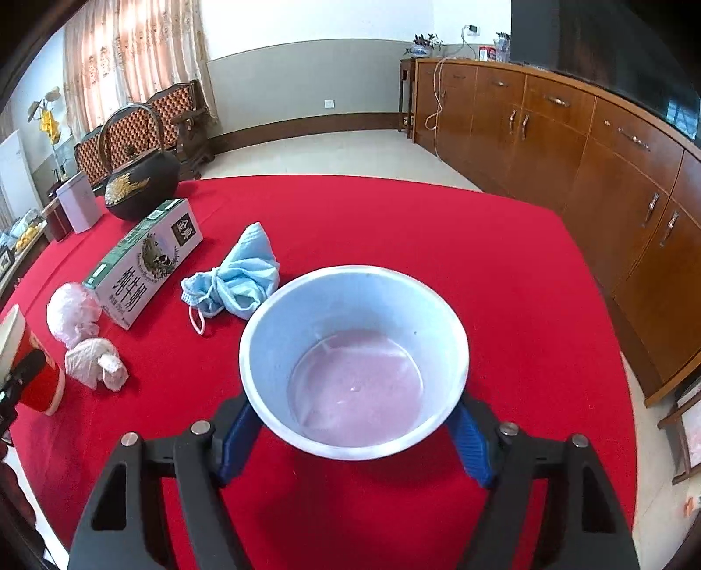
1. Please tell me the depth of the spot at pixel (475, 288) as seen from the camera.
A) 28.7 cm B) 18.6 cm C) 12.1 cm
B
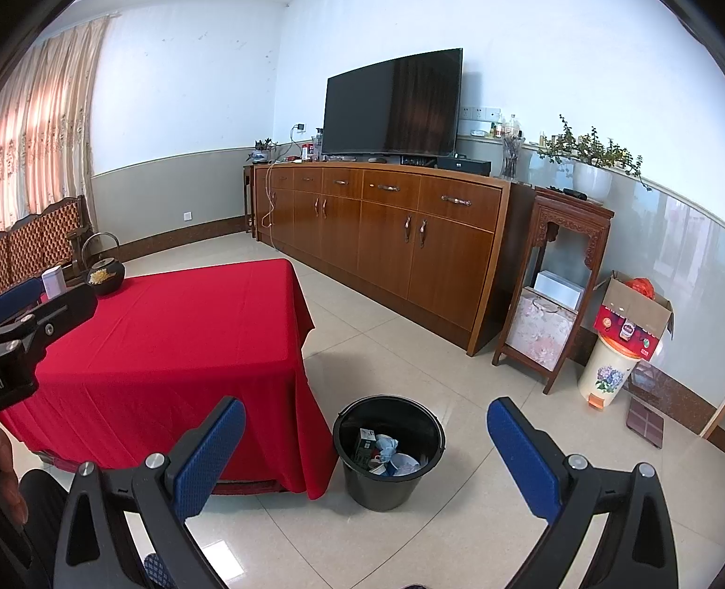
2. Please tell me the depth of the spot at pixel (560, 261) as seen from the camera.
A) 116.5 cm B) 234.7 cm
A
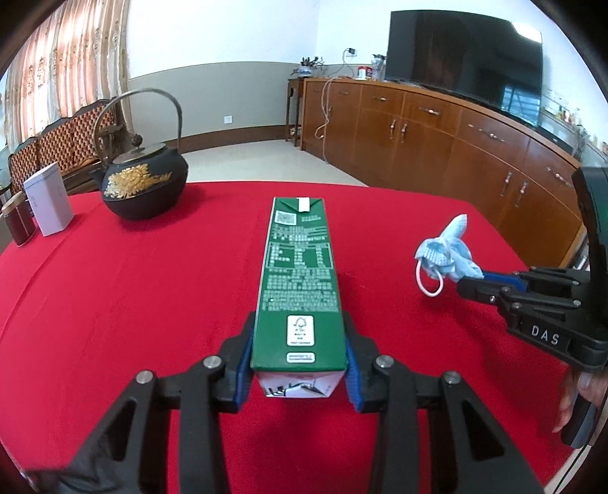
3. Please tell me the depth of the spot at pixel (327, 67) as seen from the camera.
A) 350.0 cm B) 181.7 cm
B
